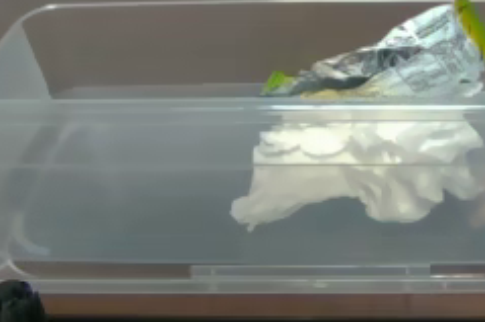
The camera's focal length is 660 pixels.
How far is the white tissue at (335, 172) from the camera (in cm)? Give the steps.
Actual size: about 8.1 cm
Opposite edges: (253, 175), (468, 169)
Size in the image = sqrt((468 - 253)^2 + (175 - 169)^2) = 215 px
Depth = focal length * actual size / size in the image = 660 * 8.1 / 215 = 24.9 cm
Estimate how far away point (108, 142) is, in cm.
23.8
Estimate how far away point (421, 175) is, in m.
0.25
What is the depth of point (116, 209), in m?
0.27
